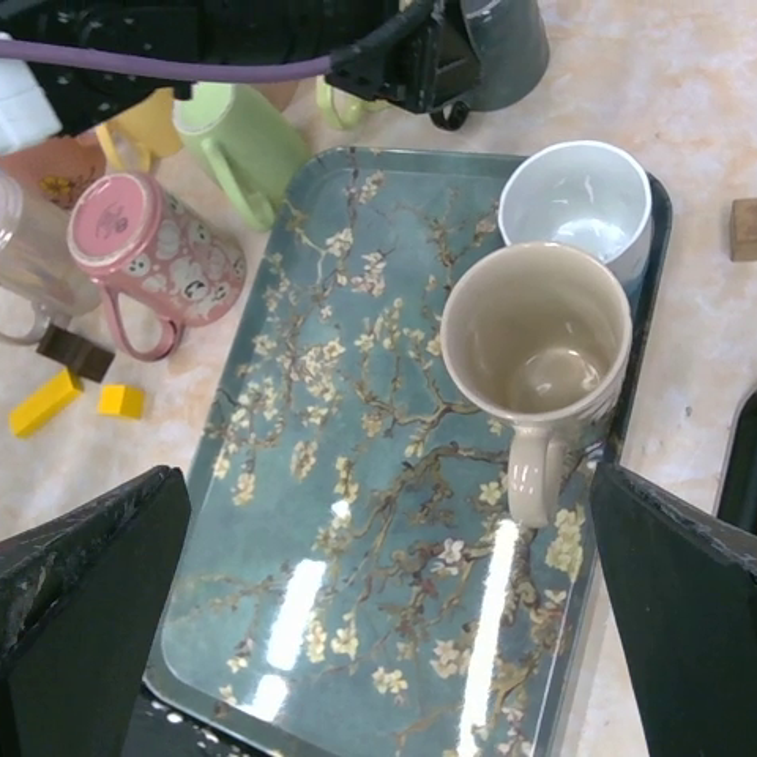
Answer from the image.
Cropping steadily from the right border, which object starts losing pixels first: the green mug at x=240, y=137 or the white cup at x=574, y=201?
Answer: the white cup
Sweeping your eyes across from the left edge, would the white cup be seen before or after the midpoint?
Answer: after
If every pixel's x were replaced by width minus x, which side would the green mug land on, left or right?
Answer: right
